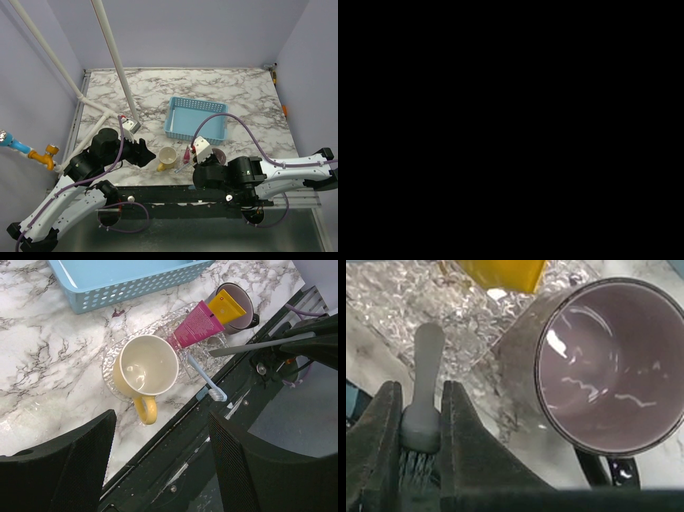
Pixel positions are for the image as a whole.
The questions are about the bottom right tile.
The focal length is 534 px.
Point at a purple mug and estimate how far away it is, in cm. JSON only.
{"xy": [615, 367], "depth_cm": 34.4}
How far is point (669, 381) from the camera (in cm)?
28.3
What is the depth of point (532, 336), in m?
0.27
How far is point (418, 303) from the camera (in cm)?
33.3
